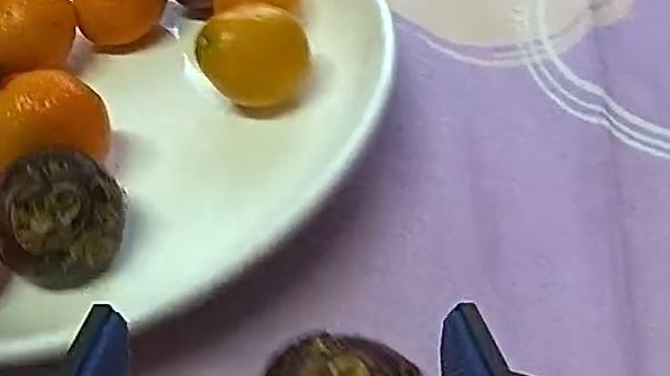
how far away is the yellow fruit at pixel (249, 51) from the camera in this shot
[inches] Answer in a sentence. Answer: The yellow fruit at pixel (249, 51) appears at a camera distance of 9.6 inches.
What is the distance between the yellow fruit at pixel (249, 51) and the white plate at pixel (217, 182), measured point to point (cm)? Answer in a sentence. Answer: A straight line from the yellow fruit at pixel (249, 51) to the white plate at pixel (217, 182) would be 4.8 centimetres long.
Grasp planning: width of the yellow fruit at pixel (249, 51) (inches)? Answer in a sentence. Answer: The physical width of the yellow fruit at pixel (249, 51) comes out to 1.6 inches.
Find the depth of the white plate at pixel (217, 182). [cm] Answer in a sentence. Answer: Measured from the camera, the white plate at pixel (217, 182) is 23.5 centimetres away.
